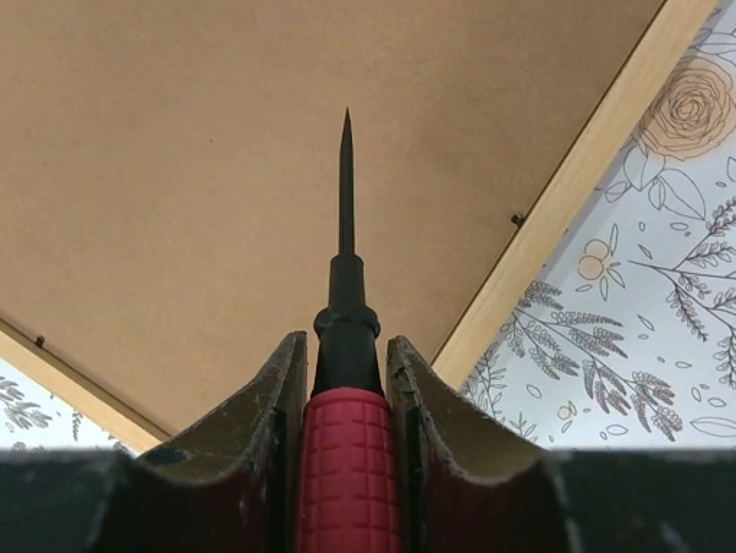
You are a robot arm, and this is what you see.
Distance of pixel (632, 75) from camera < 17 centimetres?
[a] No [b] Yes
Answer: [a]
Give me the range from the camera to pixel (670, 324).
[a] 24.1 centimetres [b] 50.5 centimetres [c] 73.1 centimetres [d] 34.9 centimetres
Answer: [a]
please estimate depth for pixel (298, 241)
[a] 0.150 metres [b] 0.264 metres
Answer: [b]
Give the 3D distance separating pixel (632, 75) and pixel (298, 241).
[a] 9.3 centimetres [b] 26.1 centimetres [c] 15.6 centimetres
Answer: [c]
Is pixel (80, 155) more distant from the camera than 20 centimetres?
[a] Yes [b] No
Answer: [a]
